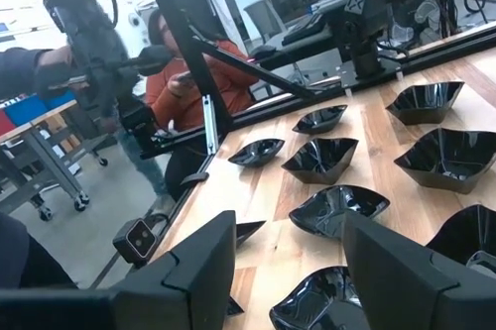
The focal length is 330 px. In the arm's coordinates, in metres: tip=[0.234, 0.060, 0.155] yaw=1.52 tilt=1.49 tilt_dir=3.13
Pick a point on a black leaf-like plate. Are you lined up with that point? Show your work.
Black leaf-like plate: at (451, 157)
Where the gripper would land, going straight down: below the image
Gap right in the image ≈ 0.166 m
Gap up in the image ≈ 0.257 m
Image right, in the arm's axes = (cos(yaw), sin(yaw)) = (cos(1.52), sin(1.52)) = (0.051, 0.999)
Image up, in the arm's axes = (-sin(yaw), cos(yaw)) = (-0.999, 0.051)
Move = gap right * image right + gap up * image up = 0.166 * (0.051, 0.999) + 0.257 * (-0.999, 0.051) = (-0.248, 0.179) m
Goal = tip + move = (0.234, 0.060) + (-0.248, 0.179) = (-0.014, 0.239) m
Length of the move = sqrt((-0.248)^2 + 0.179^2) = 0.306 m
Lined up (within 0.02 m)? 0.306 >= 0.02, so no
